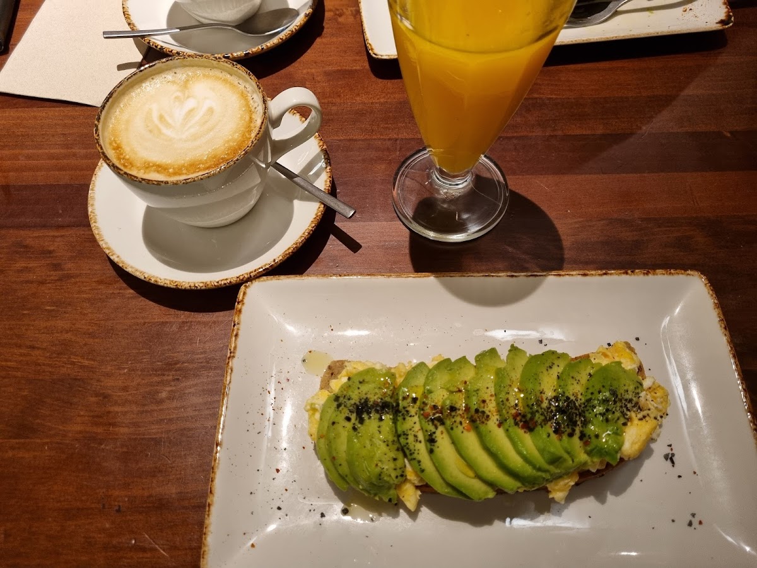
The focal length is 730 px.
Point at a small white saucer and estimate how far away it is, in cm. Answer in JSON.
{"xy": [216, 245], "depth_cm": 45.2}
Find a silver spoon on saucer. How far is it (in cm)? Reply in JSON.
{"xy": [246, 27], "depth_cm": 54.5}
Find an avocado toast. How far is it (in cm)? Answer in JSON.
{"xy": [484, 423], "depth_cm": 36.1}
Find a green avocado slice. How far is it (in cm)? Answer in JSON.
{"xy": [496, 421], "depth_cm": 36.2}
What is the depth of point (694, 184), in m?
0.480
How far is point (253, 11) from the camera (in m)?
0.542
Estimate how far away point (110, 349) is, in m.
0.430
